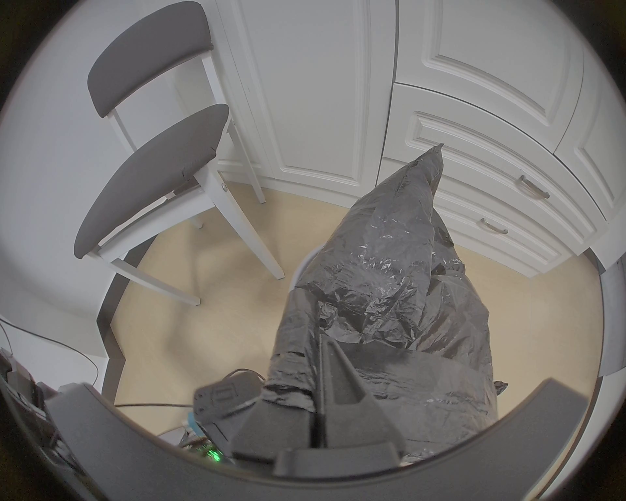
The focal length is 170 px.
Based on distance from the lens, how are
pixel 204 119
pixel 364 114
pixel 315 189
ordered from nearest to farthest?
pixel 204 119 < pixel 364 114 < pixel 315 189

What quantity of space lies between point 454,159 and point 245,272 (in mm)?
688

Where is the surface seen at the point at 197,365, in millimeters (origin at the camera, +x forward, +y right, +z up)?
(426, -387, -381)

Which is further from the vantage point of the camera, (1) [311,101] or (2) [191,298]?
(2) [191,298]

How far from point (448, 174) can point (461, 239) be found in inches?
11.12

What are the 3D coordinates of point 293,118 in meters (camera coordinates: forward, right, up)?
(0.395, -0.054, 0.368)

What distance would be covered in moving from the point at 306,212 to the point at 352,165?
0.265 meters

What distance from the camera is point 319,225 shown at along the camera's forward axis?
625mm

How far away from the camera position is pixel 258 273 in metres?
0.561

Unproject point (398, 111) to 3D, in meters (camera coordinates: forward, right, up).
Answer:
(0.268, 0.180, 0.294)

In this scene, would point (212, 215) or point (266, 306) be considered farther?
point (212, 215)

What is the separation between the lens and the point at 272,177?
2.199 ft

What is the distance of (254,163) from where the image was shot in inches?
24.62

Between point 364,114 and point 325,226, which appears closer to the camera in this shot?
point 364,114

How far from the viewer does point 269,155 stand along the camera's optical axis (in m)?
0.558

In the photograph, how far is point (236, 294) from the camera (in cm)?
52.9

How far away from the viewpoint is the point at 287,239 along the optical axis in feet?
2.017

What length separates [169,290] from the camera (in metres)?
0.413

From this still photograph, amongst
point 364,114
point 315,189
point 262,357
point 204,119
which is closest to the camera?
point 204,119

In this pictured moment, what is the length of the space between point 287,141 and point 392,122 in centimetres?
31.7

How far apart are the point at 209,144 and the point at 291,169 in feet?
1.432

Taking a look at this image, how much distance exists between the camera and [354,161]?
17.54 inches

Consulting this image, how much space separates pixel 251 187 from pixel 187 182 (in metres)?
0.648
